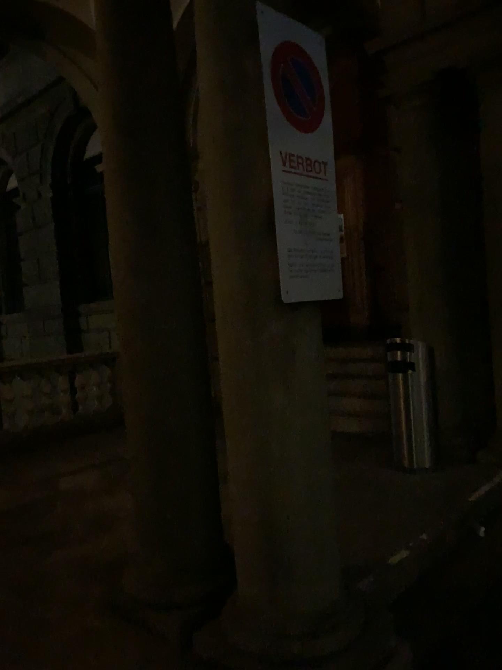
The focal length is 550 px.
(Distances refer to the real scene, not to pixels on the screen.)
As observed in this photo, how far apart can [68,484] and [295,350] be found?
3253 millimetres

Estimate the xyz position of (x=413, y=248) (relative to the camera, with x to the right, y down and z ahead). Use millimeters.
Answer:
(1390, -672, 4723)

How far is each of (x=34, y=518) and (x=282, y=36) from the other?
342 cm

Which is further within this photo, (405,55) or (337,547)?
(405,55)

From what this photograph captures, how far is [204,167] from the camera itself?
208 centimetres

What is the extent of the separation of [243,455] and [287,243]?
793 millimetres

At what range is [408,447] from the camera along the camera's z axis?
434 cm

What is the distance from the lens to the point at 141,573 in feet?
8.38

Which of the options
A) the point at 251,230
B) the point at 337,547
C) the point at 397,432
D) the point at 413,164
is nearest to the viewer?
the point at 251,230

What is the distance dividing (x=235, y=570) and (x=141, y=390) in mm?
856

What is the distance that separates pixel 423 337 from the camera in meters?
4.76

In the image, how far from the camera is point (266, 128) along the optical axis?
198 centimetres

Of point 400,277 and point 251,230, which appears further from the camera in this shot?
point 400,277

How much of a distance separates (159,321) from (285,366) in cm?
73

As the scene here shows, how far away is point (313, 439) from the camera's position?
2.05 meters

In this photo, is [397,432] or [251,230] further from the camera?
[397,432]

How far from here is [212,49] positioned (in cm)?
201

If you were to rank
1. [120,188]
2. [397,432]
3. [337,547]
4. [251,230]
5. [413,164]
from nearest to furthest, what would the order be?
[251,230] → [337,547] → [120,188] → [397,432] → [413,164]

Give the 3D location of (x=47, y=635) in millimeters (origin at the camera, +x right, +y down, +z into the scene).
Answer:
(-881, 1339, 2410)

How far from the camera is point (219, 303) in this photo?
2115 mm

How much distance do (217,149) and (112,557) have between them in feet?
7.72

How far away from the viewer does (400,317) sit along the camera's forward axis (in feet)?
15.6

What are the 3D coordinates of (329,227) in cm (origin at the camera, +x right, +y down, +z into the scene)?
(30, -38, 212)
